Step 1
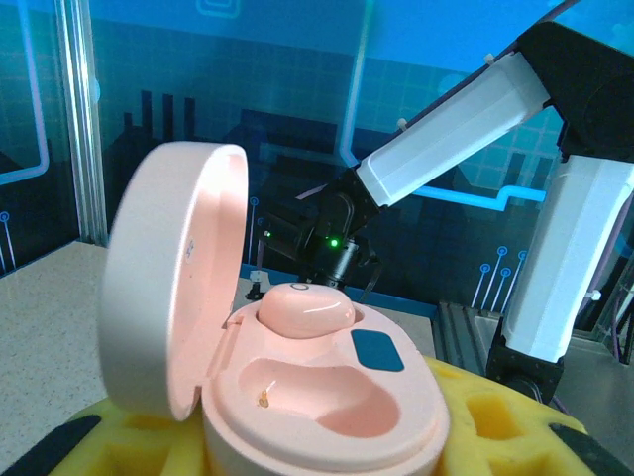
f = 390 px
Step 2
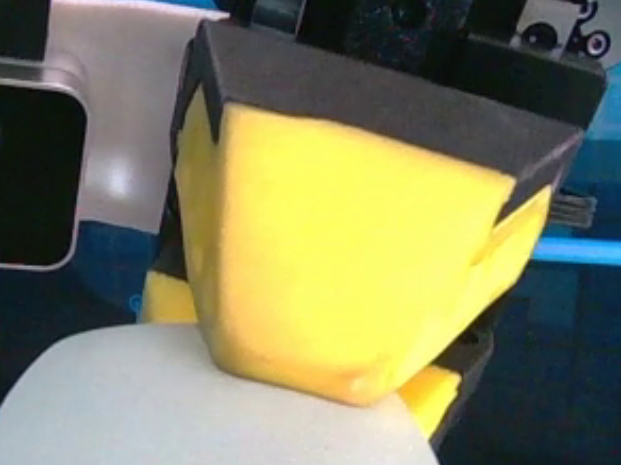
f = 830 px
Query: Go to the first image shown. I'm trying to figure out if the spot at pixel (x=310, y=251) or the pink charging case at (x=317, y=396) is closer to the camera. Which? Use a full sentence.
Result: The pink charging case at (x=317, y=396) is closer to the camera.
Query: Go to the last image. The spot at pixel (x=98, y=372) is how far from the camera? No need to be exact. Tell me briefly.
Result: I'd estimate 7 cm.
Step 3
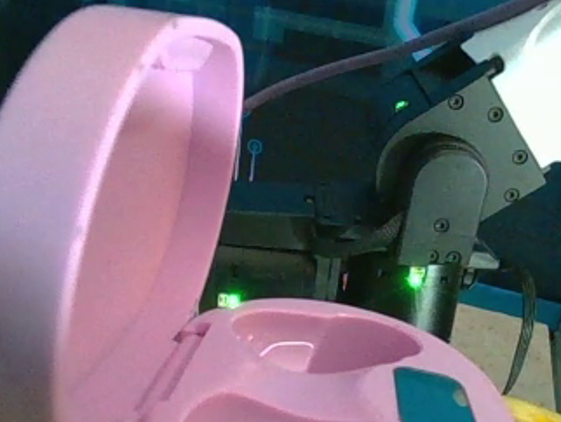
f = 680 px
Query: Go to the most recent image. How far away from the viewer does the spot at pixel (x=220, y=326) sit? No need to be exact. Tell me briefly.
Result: I'd estimate 8 cm.
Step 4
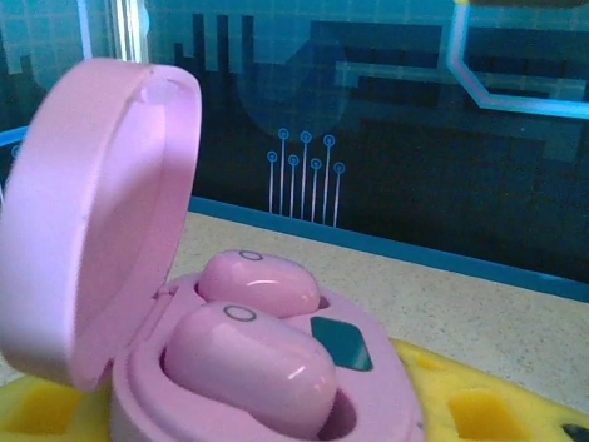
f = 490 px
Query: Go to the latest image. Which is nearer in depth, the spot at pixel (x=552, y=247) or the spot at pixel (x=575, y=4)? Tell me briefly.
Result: The spot at pixel (x=575, y=4) is closer.
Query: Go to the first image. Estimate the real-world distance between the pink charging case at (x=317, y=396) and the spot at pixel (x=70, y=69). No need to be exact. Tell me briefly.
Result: approx 82 cm
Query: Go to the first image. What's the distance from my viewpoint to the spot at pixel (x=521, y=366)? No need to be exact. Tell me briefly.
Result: Somewhere near 38 cm.
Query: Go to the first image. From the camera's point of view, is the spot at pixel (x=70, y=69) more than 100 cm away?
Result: No.
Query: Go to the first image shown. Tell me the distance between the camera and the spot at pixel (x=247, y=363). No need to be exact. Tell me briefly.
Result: It's roughly 6 cm from the lens.
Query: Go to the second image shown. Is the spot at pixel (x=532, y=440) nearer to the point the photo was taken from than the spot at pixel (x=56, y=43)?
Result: No.
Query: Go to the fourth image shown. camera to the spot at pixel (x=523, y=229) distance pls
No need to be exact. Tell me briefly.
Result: The camera is 65 cm from the spot at pixel (x=523, y=229).
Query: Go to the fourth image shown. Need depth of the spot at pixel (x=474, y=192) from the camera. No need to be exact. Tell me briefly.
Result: Depth: 66 cm.
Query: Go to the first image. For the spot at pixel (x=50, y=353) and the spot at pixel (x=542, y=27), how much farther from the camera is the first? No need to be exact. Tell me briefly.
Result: It's 20 cm deeper.
